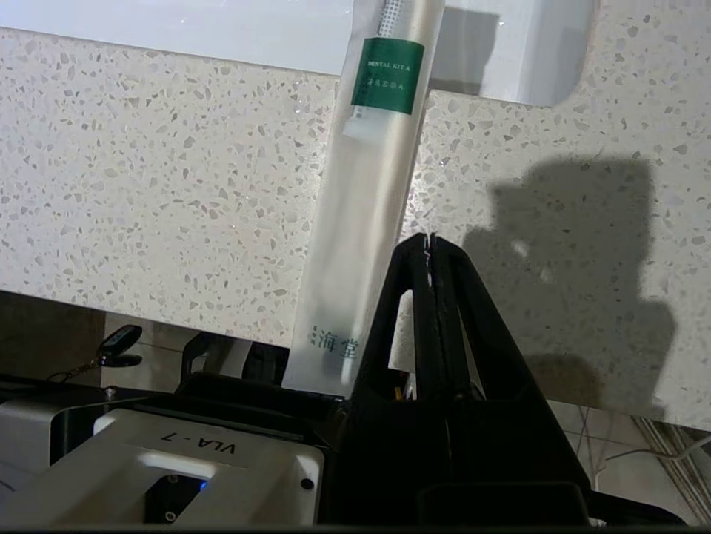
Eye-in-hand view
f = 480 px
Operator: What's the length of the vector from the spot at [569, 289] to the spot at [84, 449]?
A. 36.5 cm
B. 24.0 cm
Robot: A. 36.5 cm
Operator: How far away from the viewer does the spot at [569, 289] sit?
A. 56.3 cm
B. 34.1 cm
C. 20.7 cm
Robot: C. 20.7 cm
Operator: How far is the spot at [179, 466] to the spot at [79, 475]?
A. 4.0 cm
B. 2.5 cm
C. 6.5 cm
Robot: C. 6.5 cm
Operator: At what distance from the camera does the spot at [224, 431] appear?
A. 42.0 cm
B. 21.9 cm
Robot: A. 42.0 cm
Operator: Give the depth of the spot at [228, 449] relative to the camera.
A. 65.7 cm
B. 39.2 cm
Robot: B. 39.2 cm
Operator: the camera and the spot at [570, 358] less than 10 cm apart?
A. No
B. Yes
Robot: A. No
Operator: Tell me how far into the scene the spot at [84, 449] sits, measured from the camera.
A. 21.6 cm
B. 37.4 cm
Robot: B. 37.4 cm
